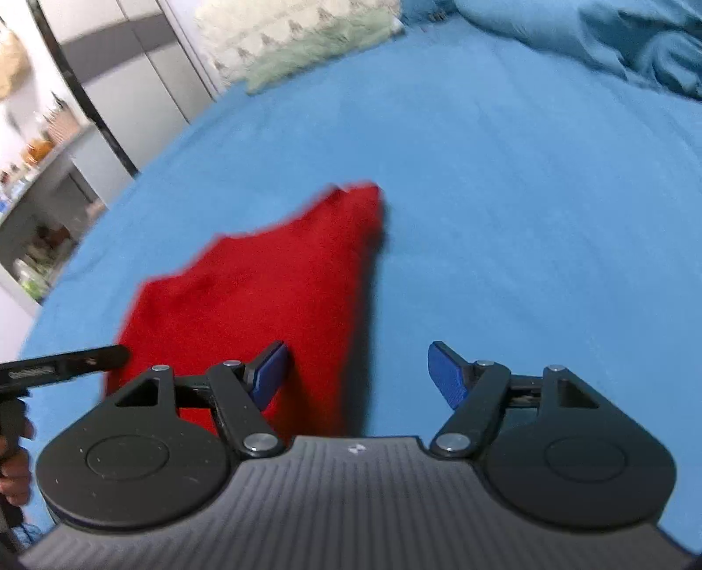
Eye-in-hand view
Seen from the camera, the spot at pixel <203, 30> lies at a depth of 118.7cm.
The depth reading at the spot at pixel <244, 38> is 122.6cm.
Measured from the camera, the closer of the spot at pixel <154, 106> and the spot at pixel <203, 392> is the spot at pixel <203, 392>.
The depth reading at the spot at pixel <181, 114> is 131.0cm.
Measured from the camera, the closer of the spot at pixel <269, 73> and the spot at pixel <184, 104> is the spot at pixel <269, 73>.
